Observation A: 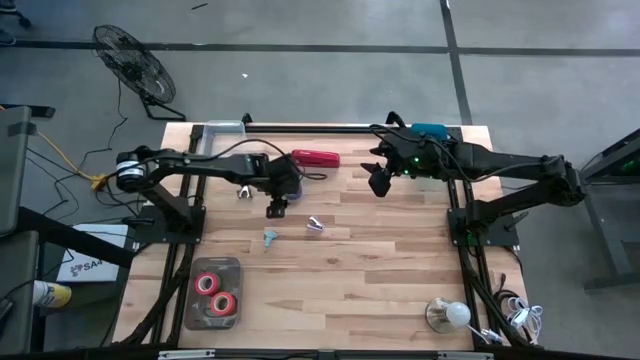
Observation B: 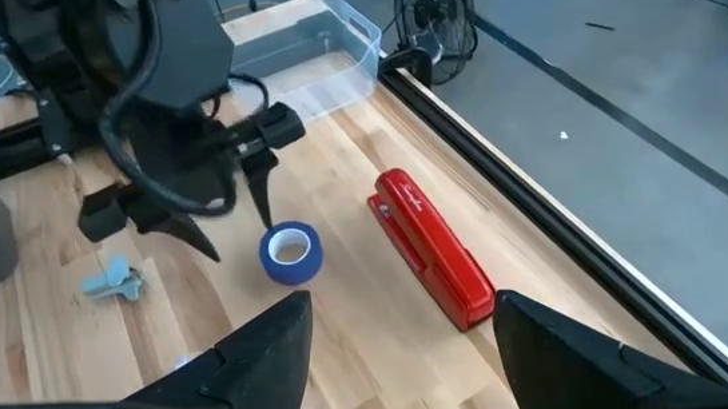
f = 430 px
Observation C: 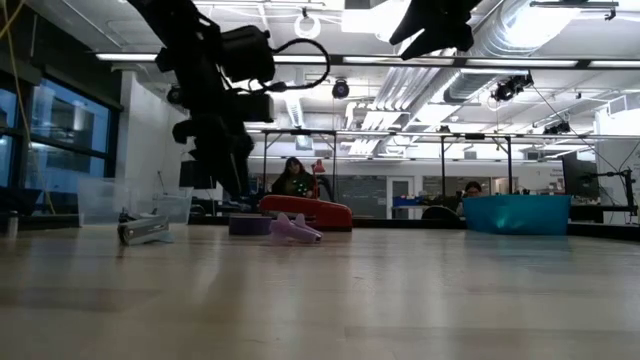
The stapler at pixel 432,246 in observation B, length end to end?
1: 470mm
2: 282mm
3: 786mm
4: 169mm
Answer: 4: 169mm
